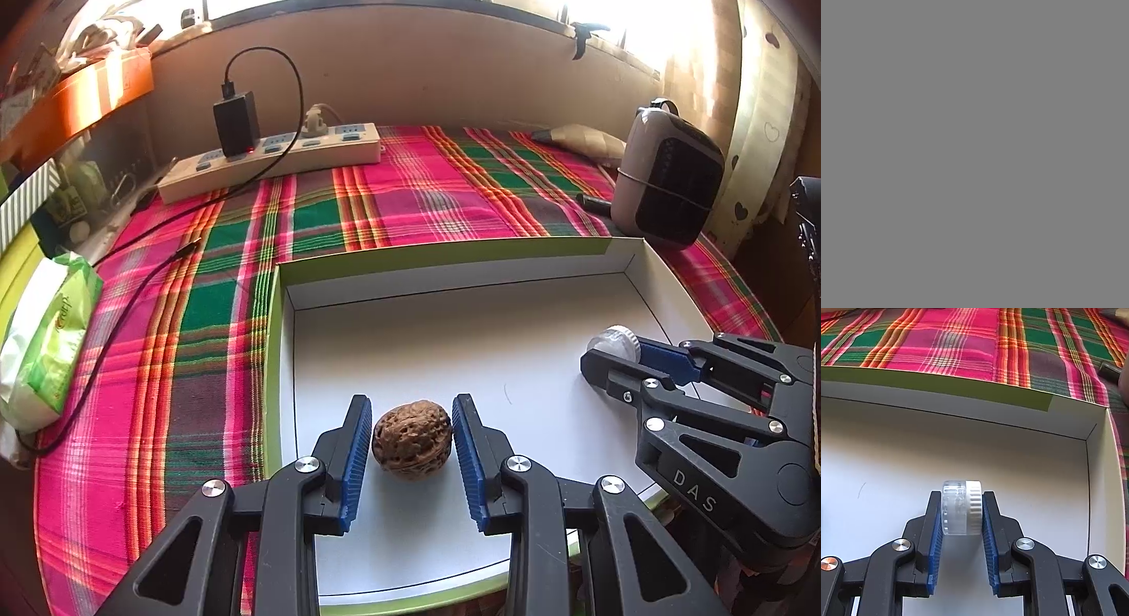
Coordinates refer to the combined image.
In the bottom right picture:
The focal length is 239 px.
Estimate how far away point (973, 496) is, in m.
0.106
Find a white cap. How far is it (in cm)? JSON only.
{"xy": [962, 507], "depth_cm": 10.5}
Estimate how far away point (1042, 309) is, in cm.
30.2
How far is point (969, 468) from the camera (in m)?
0.143
